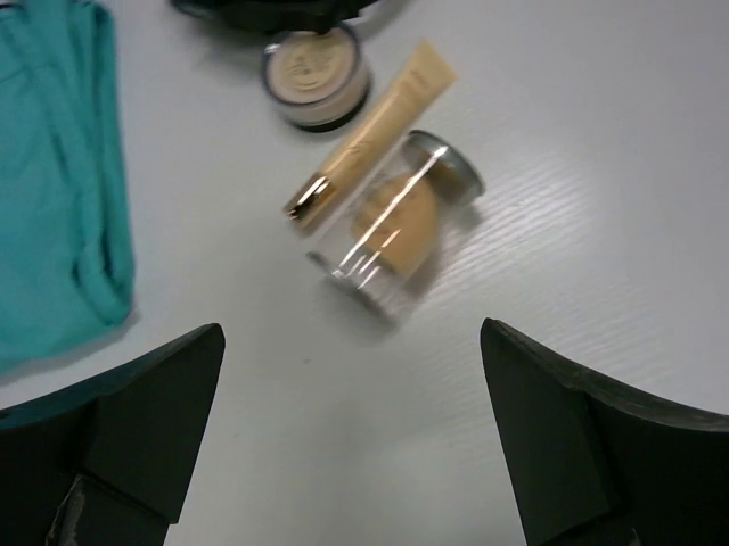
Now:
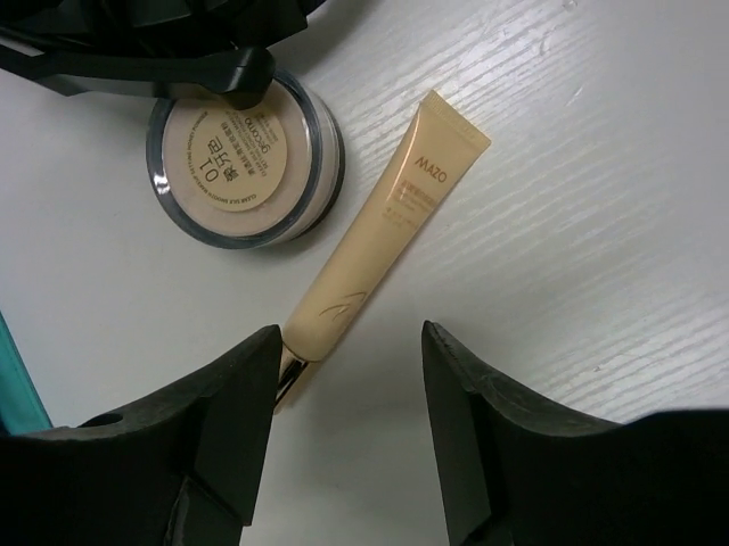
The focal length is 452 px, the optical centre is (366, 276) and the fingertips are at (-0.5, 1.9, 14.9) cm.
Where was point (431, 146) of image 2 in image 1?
[421, 66]
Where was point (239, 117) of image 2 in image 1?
[317, 46]
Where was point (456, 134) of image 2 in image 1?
[436, 65]
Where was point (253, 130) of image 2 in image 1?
[322, 52]
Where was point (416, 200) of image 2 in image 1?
[410, 95]
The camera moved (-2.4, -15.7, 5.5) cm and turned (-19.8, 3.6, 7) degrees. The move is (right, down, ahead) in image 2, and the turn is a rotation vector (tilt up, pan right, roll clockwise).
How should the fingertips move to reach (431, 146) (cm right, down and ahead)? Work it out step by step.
Match in image 1: (421, 66)
Lens distortion: small
Without the rotation = (421, 66) rotated by (19.8, -3.6, -7) degrees = (359, -175)
Shift in y = -175 − 146 = -321 px
Pixels from centre = -175 − 276 = -451 px
Depth = (focal length × move down − pixels from centre × move ahead) ÷ shift = (452 × (-15.7) − (-451) × 5.5) ÷ (-321) = (-7096.4 − (-2480.5)) ÷ (-321) = -4615.9 ÷ (-321) = 14.4 cm
Right of the camera = (x − centre x) × depth ÷ focal length = (431 − 366) × 14.4 ÷ 452 = 2.1 cm
Down from the camera = (y − centre y) × depth ÷ focal length = (146 − 276) × 14.4 ÷ 452 = -4.1 cm
From the fingertips = (right, down, depth) − fingertips = (2.1, -4.1, 14.4) − (-0.5, 1.9, 14.9) = (2.6, -6.0, -0.5) cm
Between the fingers? no
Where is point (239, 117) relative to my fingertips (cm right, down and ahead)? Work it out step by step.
Match in image 1: (317, 46)
Lens distortion: small
Without the rotation = (317, 46) rotated by (19.8, -3.6, -7) degrees = (220, -196)
Shift in y = -196 − 117 = -313 px
Pixels from centre = -196 − 276 = -472 px
Depth = (focal length × move down − pixels from centre × move ahead) ÷ shift = (452 × (-15.7) − (-472) × 5.5) ÷ (-313) = (-7096.4 − (-2596)) ÷ (-313) = -4500.4 ÷ (-313) = 14.4 cm
Right of the camera = (x − centre x) × depth ÷ focal length = (239 − 366) × 14.4 ÷ 452 = -4.0 cm
Down from the camera = (y − centre y) × depth ÷ focal length = (117 − 276) × 14.4 ÷ 452 = -5.1 cm
From the fingertips = (right, down, depth) − fingertips = (-4.0, -5.1, 14.4) − (-0.5, 1.9, 14.9) = (-3.5, -7.0, -0.5) cm
Between the fingers? no
